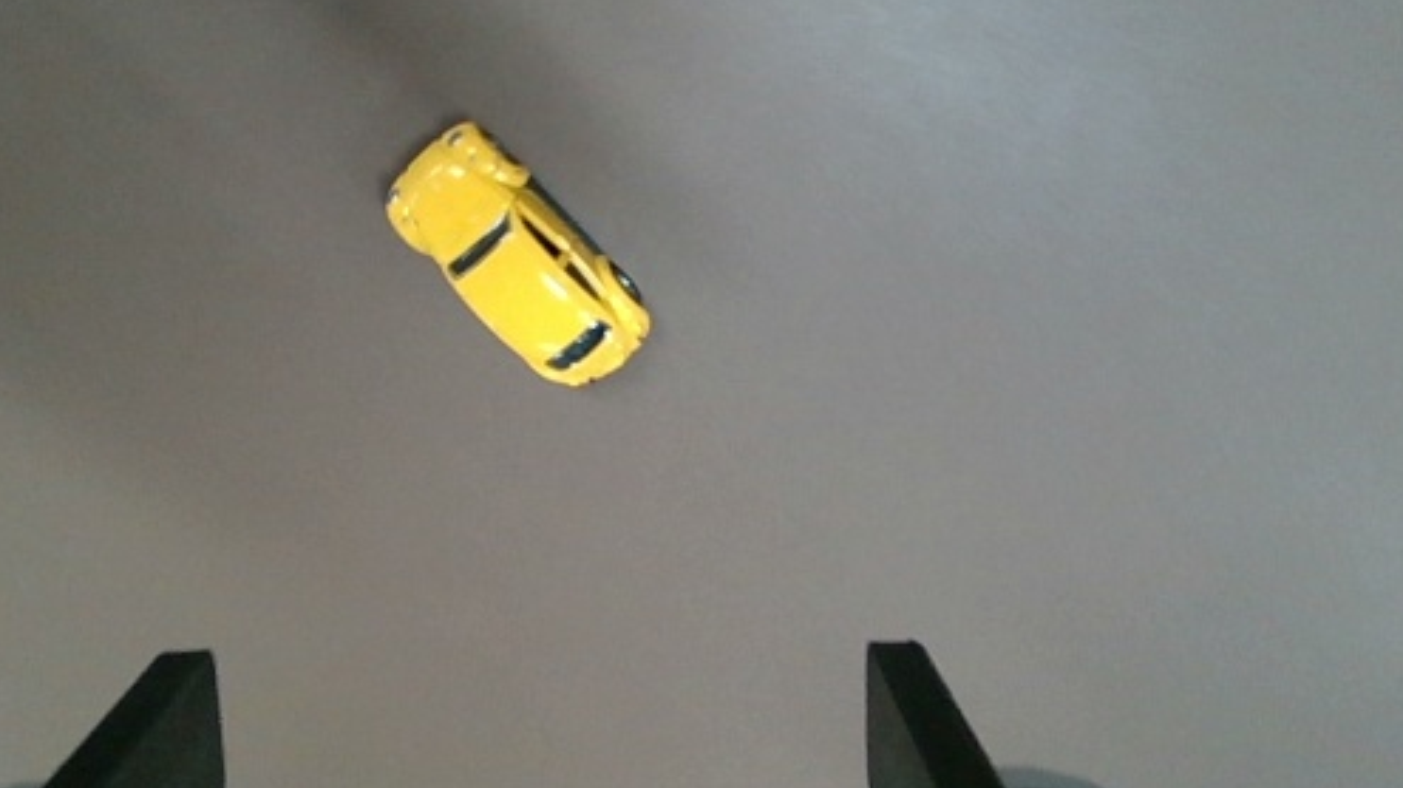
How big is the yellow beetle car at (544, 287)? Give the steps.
True size: about 9.7 cm
Endpoints: (418, 156), (619, 364)
Size in pixels = sqrt((619 - 418)^2 + (364 - 156)^2) = 289 px
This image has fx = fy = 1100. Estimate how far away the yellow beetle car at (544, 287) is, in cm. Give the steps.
Depth = focal length * true size / size in pixels = 1100 * 9.7 / 289 = 36.9 cm
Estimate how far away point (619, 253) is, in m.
0.41
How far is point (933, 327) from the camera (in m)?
0.41
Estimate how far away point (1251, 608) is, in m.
0.43
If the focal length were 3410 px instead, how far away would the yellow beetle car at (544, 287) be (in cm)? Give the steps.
Depth = focal length * true size / size in pixels = 3410 * 9.7 / 289 = 114.5 cm
